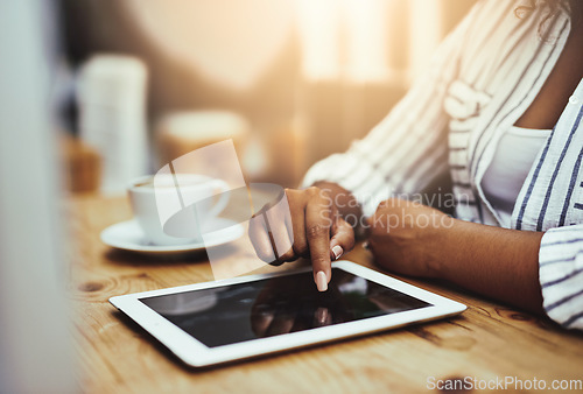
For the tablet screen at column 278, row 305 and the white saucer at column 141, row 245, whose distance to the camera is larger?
The white saucer

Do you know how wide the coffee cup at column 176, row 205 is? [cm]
10.1 centimetres

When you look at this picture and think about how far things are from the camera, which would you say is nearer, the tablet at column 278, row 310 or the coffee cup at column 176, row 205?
The tablet

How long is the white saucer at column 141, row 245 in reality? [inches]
6.2 inches

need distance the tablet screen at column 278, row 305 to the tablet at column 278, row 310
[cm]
1.1 centimetres

